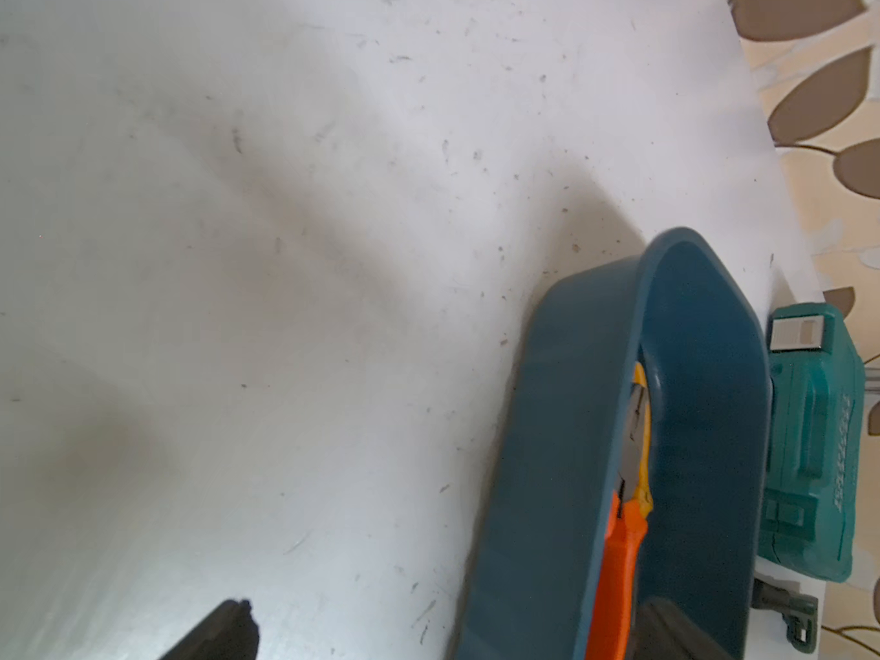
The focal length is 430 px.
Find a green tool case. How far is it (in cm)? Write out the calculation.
Location: (817, 366)
Edges: (805, 574), (820, 303)
Span in pixels = sqrt((820 - 805)^2 + (574 - 303)^2) = 271 px
Actual span: about 23.9 cm
Distance from the camera = focal length * actual span / span in pixels = 430 * 23.9 / 271 = 37.9 cm
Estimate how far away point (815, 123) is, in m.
0.467
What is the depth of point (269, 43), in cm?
13.8
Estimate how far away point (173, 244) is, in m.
0.122
